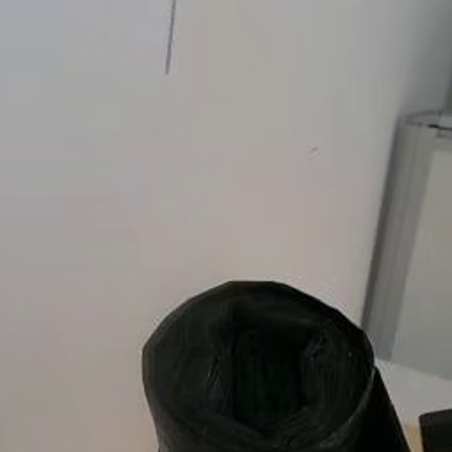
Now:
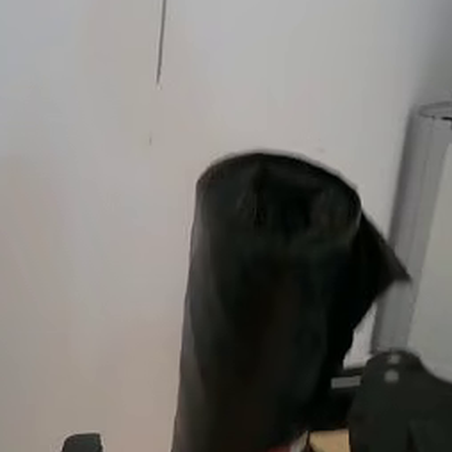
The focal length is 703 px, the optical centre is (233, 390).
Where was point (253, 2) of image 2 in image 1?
[255, 4]
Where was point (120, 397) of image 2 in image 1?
[122, 383]
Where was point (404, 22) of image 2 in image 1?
[394, 31]
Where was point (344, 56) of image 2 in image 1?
[337, 61]
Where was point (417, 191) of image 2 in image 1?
[404, 196]
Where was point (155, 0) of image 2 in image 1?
out of view
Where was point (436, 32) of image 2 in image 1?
[423, 43]
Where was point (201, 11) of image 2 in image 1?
[208, 10]
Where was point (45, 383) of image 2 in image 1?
[54, 364]
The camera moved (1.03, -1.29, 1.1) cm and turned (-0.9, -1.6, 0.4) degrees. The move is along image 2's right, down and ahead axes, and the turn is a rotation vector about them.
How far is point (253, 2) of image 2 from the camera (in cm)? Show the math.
Match in image 1: (255, 4)
Lens distortion: small
Corrected for the turn = (255, 4) rotated by (0.9, 1.6, -0.4) degrees = (272, -11)
Disparity in x = 272 - 253 = 19 px
Pixels from centre = 272 - 233 = 39 px
Depth = (focal length · move right - pixels from centre · move ahead) / disparity = (703 · 1.03 - 39 · 1.1) / 19 = (724.09 - 42.9) / 19 = 681.19 / 19 = 35.9 cm
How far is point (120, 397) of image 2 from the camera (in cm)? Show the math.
Match in image 1: (122, 383)
Lens distortion: small
Corrected for the turn = (122, 383) rotated by (0.9, 1.6, -0.4) degrees = (142, 373)
Disparity in y = 373 - 397 = -24 px
Pixels from centre = 373 - 390 = -17 px
Depth = (focal length · move down - pixels from centre · move ahead) / disparity = (703 · (-1.29) - (-17) · 1.1) / (-24) = (-906.87 - (-18.7)) / (-24) = -888.17 / (-24) = 37.0 cm
